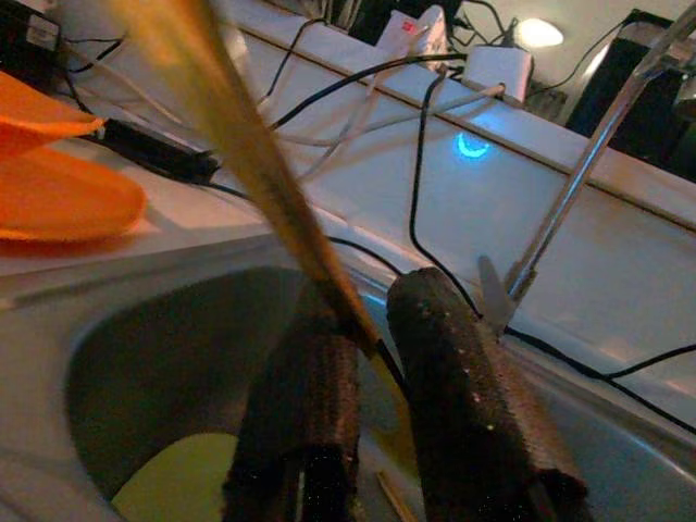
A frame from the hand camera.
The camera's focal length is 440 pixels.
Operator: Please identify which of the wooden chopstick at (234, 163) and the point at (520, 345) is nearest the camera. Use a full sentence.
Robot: Of the two, the wooden chopstick at (234, 163) and the point at (520, 345), the one nearest the camera is the wooden chopstick at (234, 163).
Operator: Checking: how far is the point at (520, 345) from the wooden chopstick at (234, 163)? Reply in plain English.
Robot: Straight-line distance, the point at (520, 345) to the wooden chopstick at (234, 163): 48.5 cm.
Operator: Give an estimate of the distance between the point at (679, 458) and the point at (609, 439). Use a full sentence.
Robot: Measured point to point, the point at (679, 458) and the point at (609, 439) are 5.9 cm apart.
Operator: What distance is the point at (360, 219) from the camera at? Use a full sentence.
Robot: The camera is separated from the point at (360, 219) by 55.1 cm.
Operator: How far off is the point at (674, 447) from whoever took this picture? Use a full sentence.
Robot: In this image, the depth of the point at (674, 447) is roughly 41.5 cm.
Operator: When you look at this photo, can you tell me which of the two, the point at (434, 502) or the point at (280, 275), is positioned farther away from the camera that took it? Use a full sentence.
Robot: Given the point at (434, 502) and the point at (280, 275), the farther one from the lens is the point at (280, 275).
